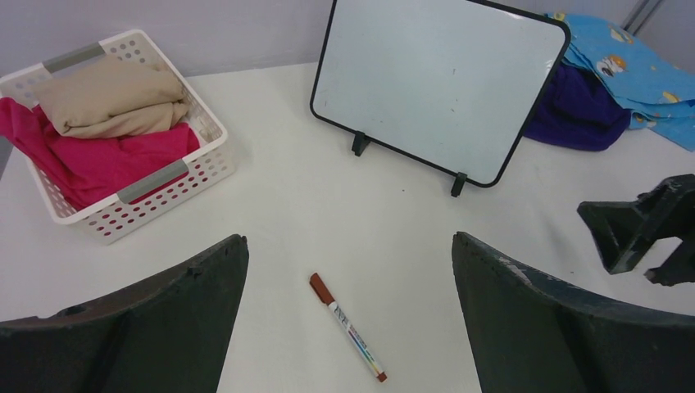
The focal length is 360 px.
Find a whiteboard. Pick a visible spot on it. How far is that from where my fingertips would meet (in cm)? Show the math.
Where the fingertips would meet: pixel (348, 242), depth ≈ 14.9 cm
Whiteboard: pixel (438, 65), depth ≈ 44.8 cm
Forward = object depth − fingertip depth = 44.8 − 14.9 = 29.9 cm
Right of the fingertips ≈ 11.0 cm
Down from the fingertips ≈ -18.6 cm
Straight-line distance = √(forward² + right² + down²) = √(29.9² + 11.0² + (-18.6)²) = 36.9 cm
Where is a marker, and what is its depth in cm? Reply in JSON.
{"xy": [317, 284], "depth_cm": 42.0}
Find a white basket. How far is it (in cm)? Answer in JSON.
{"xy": [114, 216], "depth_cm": 41.8}
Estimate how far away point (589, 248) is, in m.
0.462
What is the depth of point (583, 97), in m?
0.551
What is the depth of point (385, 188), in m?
0.504
